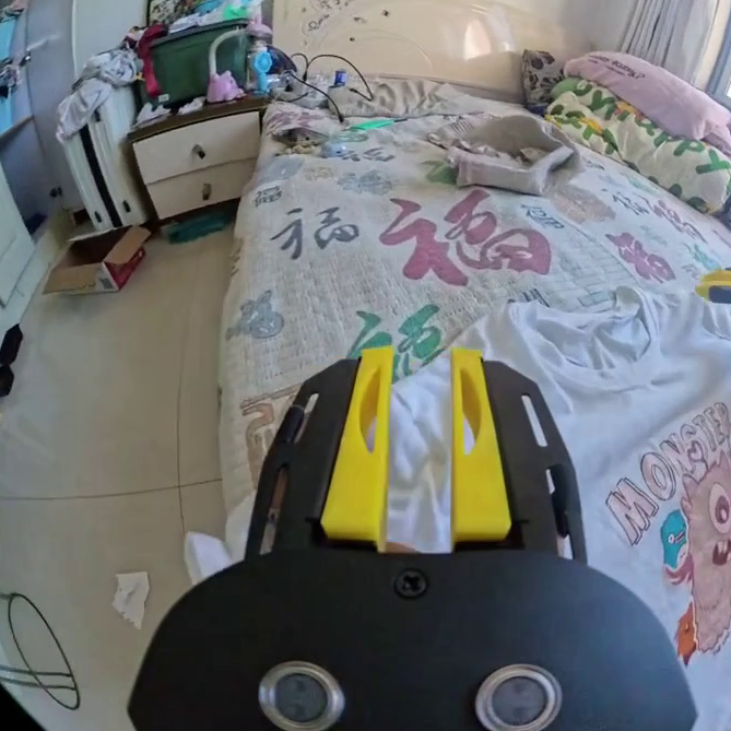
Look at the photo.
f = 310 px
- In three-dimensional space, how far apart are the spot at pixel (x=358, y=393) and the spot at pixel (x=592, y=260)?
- 0.467 metres
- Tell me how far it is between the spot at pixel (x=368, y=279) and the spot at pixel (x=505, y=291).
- 0.165 metres
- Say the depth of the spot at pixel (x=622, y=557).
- 0.160 metres
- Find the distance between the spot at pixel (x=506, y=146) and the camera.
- 0.530 metres
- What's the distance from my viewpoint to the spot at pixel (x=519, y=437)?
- 0.077 metres
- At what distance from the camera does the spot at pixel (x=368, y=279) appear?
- 0.358 metres
